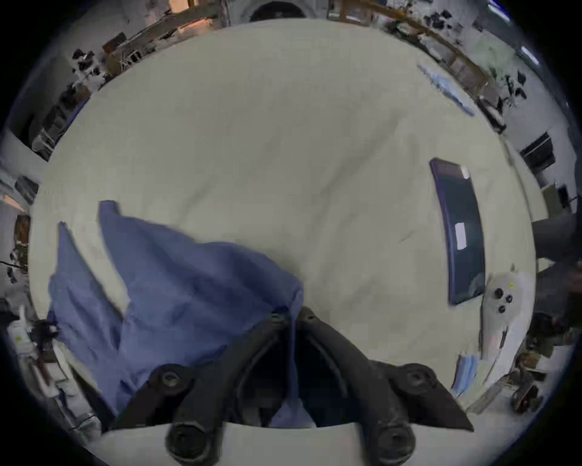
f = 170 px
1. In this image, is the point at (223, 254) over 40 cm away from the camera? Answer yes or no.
no
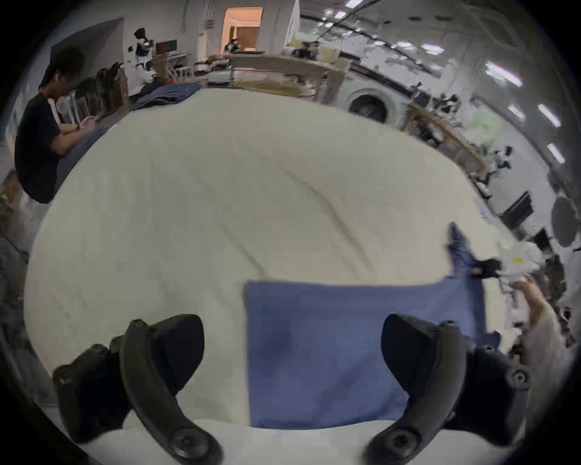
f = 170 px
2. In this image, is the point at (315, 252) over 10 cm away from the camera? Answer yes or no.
yes
